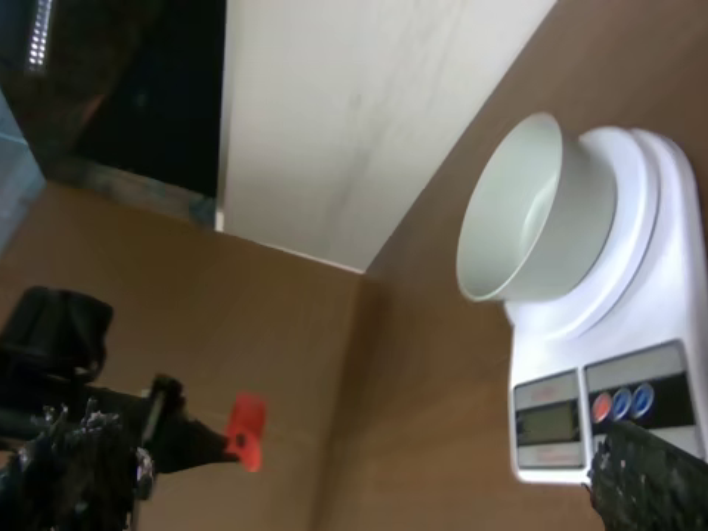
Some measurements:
Range to point column 285, row 357 (centimetres)?
107.2 cm
Point column 317, row 418 from point column 285, row 357, distance (centimetres)?
15.0 cm
Along the viewing direction, how far away is point column 418, row 267 (centimetres)?
74.5 cm
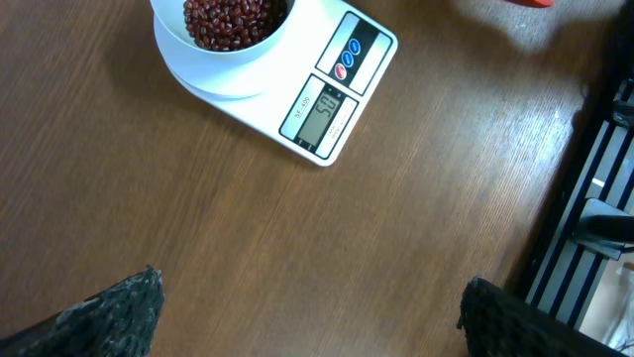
Range to point column 29, row 94 (centimetres)?
33.1 cm
Point column 29, row 94 from point column 439, row 159, distance (centimetres)?
43.2 cm
Along the viewing direction, how far away is point column 520, row 84 (centimetres)?
34.2 cm
